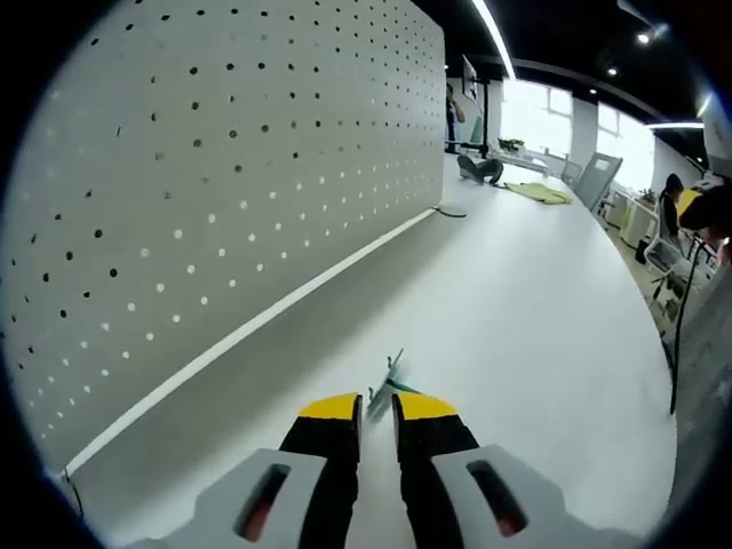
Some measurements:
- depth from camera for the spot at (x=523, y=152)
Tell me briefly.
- From where the picture was taken, the spot at (x=523, y=152) is about 282.8 cm away.
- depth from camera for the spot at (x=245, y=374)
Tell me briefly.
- From where the picture was taken, the spot at (x=245, y=374) is about 14.9 cm away.
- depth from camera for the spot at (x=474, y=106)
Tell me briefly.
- From where the picture was taken, the spot at (x=474, y=106) is about 158.9 cm away.
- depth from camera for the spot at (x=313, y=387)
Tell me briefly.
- From where the picture was taken, the spot at (x=313, y=387) is about 14.4 cm away.
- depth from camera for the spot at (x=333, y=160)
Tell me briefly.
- From where the picture was taken, the spot at (x=333, y=160) is about 19.8 cm away.
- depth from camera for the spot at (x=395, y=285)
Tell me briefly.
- From where the picture was taken, the spot at (x=395, y=285) is about 23.6 cm away.
